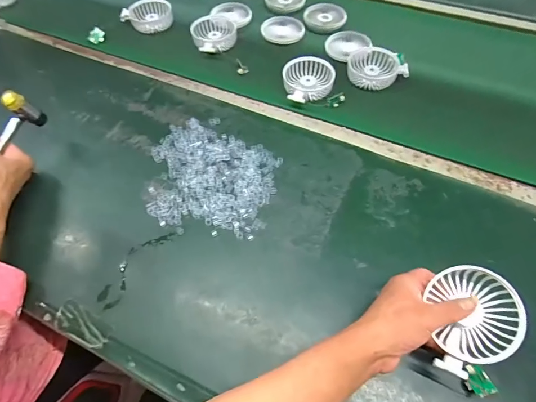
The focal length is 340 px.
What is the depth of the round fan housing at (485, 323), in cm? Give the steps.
Endpoints: (465, 265), (465, 379)
Physical size ≈ 11.6 cm
Apparent size = 379 - 265 = 114 px
Distance from the camera = focal length * physical size / apparent size = 340 * 11.6 / 114 = 34.6 cm
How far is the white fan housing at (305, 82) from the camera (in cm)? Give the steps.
Endpoints: (282, 77), (335, 77)
Physical size ≈ 9.4 cm
Apparent size = 335 - 282 = 53 px
Distance from the camera = focal length * physical size / apparent size = 340 * 9.4 / 53 = 60.3 cm
